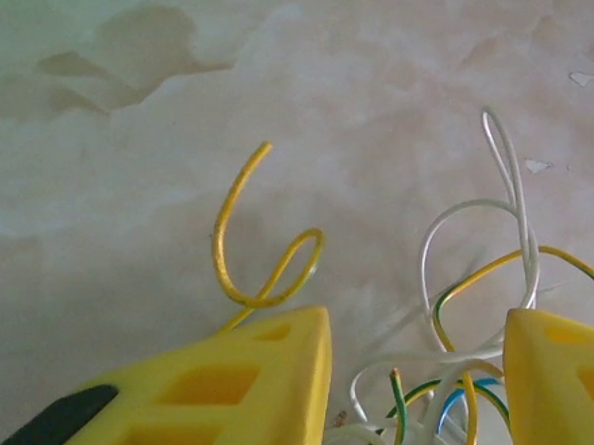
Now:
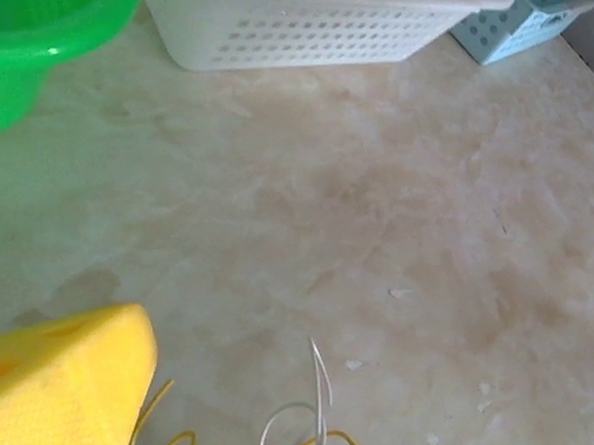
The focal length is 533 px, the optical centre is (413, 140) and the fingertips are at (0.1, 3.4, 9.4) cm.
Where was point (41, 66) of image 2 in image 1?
out of view
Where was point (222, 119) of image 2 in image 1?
out of view
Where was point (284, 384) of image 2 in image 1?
[446, 185]
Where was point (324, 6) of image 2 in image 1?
out of view
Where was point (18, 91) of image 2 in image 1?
out of view
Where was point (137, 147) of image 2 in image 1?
out of view
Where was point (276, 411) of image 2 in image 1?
[445, 213]
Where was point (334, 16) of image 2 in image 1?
out of view
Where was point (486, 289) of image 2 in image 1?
out of view
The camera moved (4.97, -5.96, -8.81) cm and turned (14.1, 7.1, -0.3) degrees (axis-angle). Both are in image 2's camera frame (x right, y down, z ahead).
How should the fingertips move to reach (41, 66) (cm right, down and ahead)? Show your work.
Match in image 1: out of view, so can't triangulate
Depth ≈ 18.1 cm
Right of the camera ≈ -12.8 cm
Down from the camera ≈ -2.5 cm
Offset = (right, down, depth) − fingertips = (-12.8, -2.5, 18.1) − (0.1, 3.4, 9.4) = (-12.9, -5.9, 8.7) cm
Is that point where the fingertips would close? no
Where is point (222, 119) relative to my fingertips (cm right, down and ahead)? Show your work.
Match in image 1: out of view, so can't triangulate
Depth ≈ 31.9 cm
Right of the camera = (x − centre x) × depth / focal length = (222 − 413) × 31.9 / 533 = -11.4 cm
Down from the camera = (y − centre y) × depth / focal length = (119 − 140) × 31.9 / 533 = -1.3 cm
Offset = (right, down, depth) − fingertips = (-11.4, -1.3, 31.9) − (0.1, 3.4, 9.4) = (-11.5, -4.7, 22.5) cm
Is that point where the fingertips would close? no
